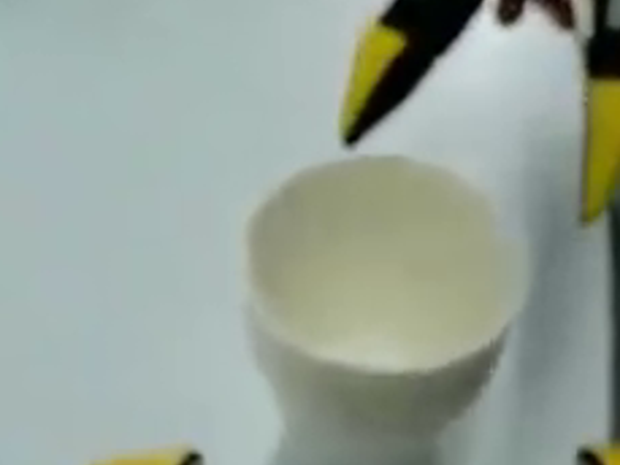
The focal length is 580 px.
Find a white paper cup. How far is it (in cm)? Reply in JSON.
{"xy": [385, 268], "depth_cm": 16.6}
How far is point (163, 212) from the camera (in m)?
0.30
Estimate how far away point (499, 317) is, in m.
0.14
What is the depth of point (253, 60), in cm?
43.1
